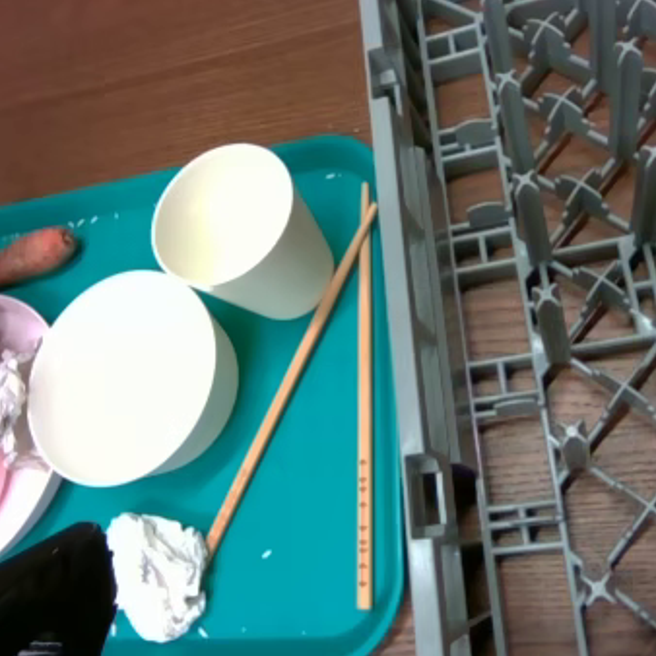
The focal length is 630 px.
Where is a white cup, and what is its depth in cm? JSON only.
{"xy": [241, 243], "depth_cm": 35.2}
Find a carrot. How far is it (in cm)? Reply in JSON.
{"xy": [41, 251], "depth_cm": 41.8}
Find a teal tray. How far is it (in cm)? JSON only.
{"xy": [284, 623], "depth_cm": 32.0}
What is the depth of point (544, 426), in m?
0.300
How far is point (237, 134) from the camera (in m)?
0.438
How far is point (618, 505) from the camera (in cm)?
29.2
